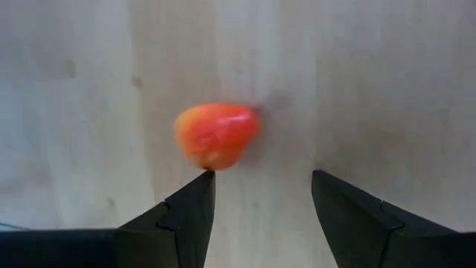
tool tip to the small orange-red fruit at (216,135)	0.029 m
